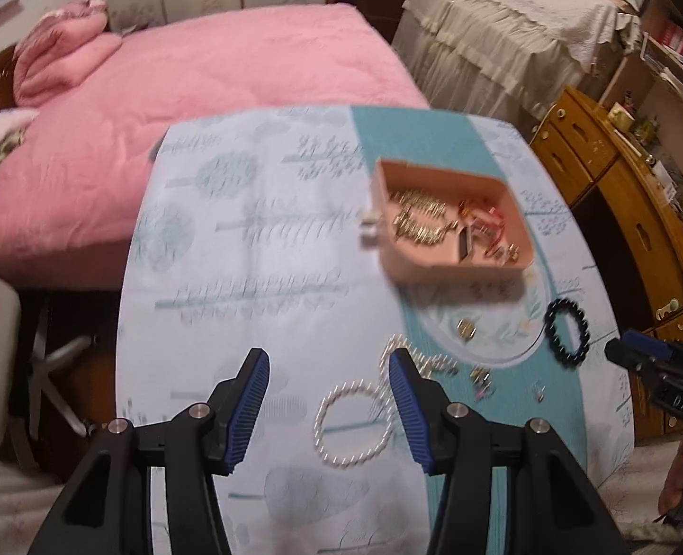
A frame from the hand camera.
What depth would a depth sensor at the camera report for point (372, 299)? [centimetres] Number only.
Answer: 30.4
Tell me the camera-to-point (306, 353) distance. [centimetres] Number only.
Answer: 27.1
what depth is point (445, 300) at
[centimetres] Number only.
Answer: 31.4
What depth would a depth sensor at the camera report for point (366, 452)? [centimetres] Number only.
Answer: 23.4
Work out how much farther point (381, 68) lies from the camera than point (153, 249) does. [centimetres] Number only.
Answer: 53.0
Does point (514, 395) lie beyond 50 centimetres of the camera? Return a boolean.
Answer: false
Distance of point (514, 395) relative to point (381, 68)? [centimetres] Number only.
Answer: 103.5
